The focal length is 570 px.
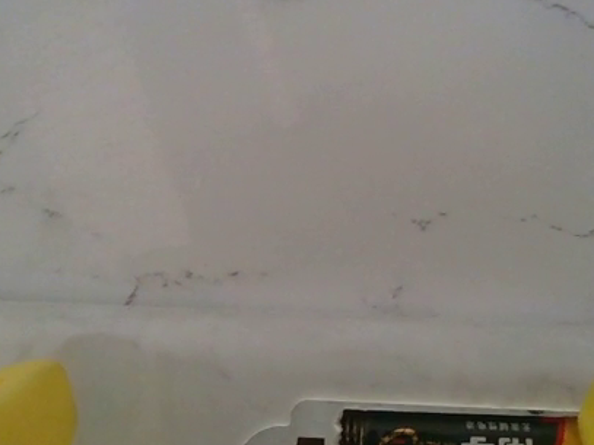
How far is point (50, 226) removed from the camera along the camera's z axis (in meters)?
0.12

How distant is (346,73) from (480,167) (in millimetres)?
31

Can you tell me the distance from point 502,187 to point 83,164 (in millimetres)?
81

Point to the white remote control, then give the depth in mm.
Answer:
(181,382), 99 mm

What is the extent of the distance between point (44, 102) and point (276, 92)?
46 millimetres

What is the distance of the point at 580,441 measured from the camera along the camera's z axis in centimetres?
9.0

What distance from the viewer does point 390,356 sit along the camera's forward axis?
10.1 centimetres

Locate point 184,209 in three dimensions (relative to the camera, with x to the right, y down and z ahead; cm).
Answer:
(-2.2, -0.3, 11.3)

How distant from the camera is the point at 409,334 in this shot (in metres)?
0.11

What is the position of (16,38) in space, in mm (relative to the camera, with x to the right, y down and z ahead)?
(-54, -36, 113)

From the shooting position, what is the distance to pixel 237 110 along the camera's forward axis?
0.11 m

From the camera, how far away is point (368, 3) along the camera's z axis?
0.10m

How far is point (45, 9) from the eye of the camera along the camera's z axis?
0.11m

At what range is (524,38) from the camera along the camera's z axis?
103 mm

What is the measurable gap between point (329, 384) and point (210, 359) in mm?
21
